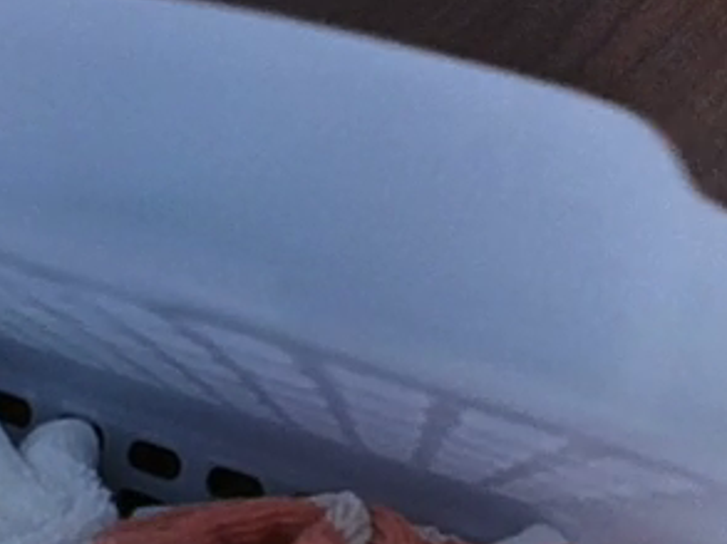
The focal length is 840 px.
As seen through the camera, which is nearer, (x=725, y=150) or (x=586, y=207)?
(x=586, y=207)

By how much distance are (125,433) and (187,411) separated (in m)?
0.013

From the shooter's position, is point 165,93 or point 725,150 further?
point 725,150

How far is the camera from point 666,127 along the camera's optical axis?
0.147 m

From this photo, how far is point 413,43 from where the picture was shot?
0.501 feet

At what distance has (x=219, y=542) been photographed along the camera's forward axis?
9.9cm

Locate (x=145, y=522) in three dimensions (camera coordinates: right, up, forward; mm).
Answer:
(-27, -31, 99)

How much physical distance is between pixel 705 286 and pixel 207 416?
0.112m

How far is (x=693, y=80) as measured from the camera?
14.7cm

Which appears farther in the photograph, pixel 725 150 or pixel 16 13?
pixel 725 150

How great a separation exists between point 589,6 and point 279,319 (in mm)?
124

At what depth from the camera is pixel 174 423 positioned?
0.142 metres

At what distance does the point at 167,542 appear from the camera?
0.312ft

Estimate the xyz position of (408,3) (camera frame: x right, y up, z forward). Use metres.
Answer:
(0.009, 0.050, 0.153)

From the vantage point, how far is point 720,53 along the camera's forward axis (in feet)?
0.480

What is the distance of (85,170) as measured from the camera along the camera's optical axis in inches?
1.84

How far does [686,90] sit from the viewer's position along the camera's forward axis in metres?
0.147

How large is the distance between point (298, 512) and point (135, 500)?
0.052m

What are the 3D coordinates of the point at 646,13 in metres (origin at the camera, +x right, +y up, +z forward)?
(0.053, 0.049, 0.148)

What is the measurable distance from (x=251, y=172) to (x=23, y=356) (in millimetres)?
115

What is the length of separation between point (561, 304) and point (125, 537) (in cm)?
6.9
